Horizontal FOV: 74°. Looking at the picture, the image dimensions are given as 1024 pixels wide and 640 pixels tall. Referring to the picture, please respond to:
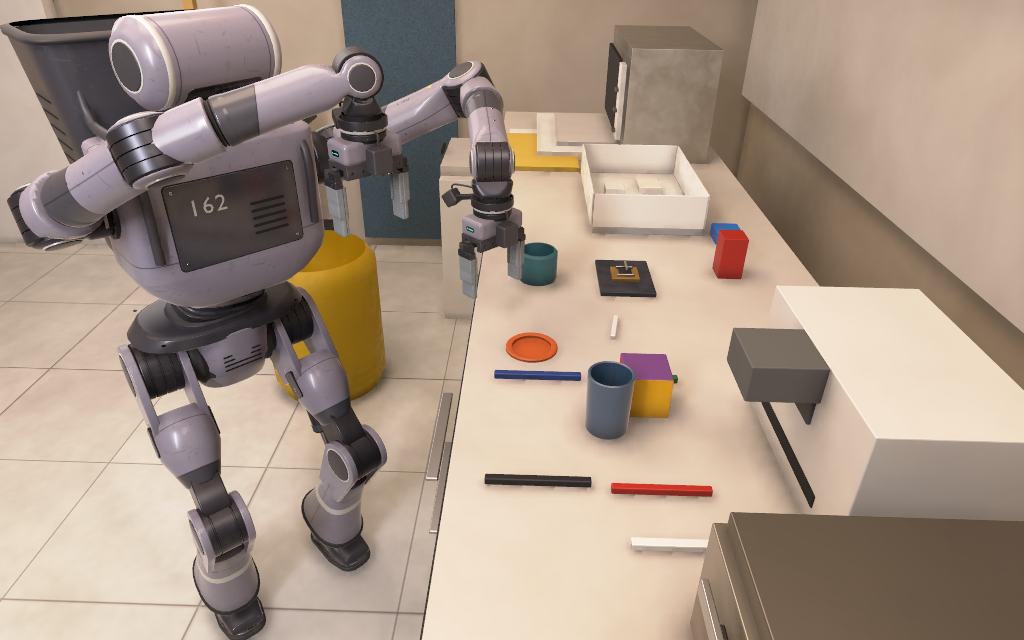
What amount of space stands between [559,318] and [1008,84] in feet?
3.288

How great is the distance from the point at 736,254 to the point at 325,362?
0.918 metres

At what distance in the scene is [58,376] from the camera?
8.350 feet

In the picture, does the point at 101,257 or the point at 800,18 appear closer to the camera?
the point at 800,18

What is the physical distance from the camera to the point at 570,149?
2.109 meters

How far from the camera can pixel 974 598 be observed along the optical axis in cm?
54.7

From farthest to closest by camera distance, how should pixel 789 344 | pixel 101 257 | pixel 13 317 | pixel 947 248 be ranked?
pixel 101 257 > pixel 13 317 > pixel 947 248 > pixel 789 344

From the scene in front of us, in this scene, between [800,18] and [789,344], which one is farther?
[800,18]

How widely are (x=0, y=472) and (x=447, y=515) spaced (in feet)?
6.456

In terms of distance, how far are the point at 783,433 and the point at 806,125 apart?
174.2 centimetres

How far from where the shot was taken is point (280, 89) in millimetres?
877

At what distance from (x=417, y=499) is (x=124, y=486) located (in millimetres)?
890

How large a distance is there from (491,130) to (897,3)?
1.326 meters

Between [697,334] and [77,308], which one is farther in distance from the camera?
[77,308]

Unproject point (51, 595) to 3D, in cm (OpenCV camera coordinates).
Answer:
(-116.6, 69.7, 172.8)

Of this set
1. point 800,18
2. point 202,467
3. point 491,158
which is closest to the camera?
point 491,158

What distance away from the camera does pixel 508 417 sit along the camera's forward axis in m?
1.017

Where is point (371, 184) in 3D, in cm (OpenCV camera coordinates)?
(-70.3, -67.8, 341.6)

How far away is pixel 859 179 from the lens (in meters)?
1.937

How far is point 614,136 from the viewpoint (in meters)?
2.109

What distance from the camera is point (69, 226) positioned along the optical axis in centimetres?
100.5

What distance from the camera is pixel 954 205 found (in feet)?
4.928

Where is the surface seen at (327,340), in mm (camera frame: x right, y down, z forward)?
(-424, 47, 1569)
